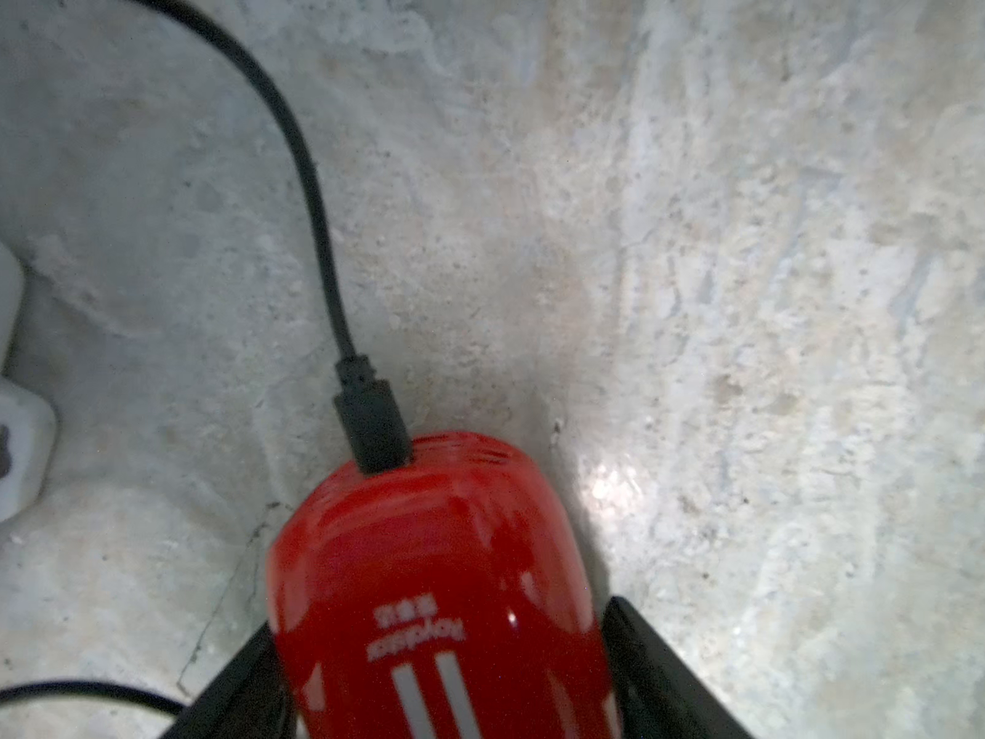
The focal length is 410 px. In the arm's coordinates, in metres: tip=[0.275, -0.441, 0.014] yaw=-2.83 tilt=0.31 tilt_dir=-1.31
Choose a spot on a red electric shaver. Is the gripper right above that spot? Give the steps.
Red electric shaver: pixel (432, 577)
Going straight down, the gripper lands at: (454, 599)
Gap right in the image ≈ -0.003 m
Gap up in the image ≈ 0.027 m
Image right, in the arm's axes = (cos(yaw), sin(yaw)) = (cos(-2.83), sin(-2.83)) = (-0.952, -0.307)
Image up, in the arm's axes = (-sin(yaw), cos(yaw)) = (0.307, -0.952)
Move = gap right × image right + gap up × image up = -0.003 × (-0.952, -0.307) + 0.027 × (0.307, -0.952) = (0.011, -0.025) m
Target = tip + move = (0.275, -0.441) + (0.011, -0.025) = (0.286, -0.466) m
Distance to move = √(0.011² + (-0.025)²) = 0.027 m
Lined up (within 0.02 m)? 0.027 ≥ 0.02, so no
